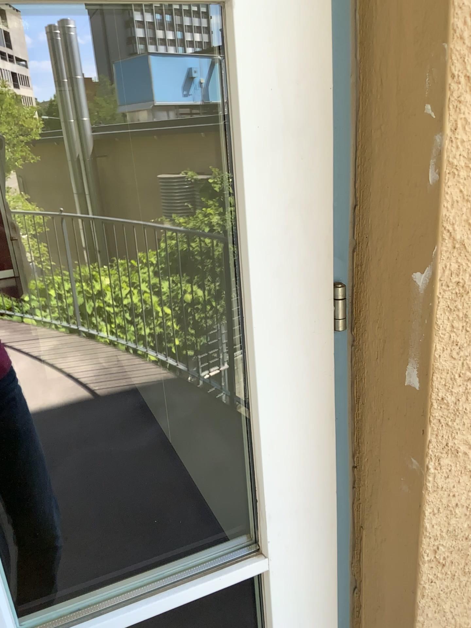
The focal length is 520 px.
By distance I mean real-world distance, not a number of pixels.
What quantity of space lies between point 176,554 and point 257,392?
372 millimetres

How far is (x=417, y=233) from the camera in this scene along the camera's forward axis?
2.00ft

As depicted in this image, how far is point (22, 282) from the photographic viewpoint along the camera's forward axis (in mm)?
1376

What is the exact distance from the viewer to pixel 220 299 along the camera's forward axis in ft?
5.42

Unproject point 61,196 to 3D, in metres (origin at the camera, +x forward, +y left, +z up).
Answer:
(3.22, 1.06, 0.68)

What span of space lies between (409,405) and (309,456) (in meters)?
0.19

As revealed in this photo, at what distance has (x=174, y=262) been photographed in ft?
6.10

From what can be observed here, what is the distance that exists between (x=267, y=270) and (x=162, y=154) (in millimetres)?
1340

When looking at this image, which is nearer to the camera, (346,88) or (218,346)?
(346,88)

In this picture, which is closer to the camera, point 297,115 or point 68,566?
point 297,115

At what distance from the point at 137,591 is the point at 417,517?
0.42 m

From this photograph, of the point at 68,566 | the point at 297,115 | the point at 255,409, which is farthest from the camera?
the point at 68,566

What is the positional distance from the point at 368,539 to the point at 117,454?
206 cm

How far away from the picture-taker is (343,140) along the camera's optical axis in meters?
0.69

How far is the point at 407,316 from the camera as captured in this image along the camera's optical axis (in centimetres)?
65

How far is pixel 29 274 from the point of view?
1.36m

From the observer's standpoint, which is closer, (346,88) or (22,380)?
(346,88)

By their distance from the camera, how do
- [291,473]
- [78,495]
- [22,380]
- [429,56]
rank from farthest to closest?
[78,495], [22,380], [291,473], [429,56]

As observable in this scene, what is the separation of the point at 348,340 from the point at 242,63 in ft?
1.35

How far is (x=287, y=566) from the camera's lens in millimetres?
833

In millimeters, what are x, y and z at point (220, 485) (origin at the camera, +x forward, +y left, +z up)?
(2086, 54, -710)

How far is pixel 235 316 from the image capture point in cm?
73

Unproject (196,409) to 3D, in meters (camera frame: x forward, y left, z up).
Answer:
(2.10, 0.15, -0.41)
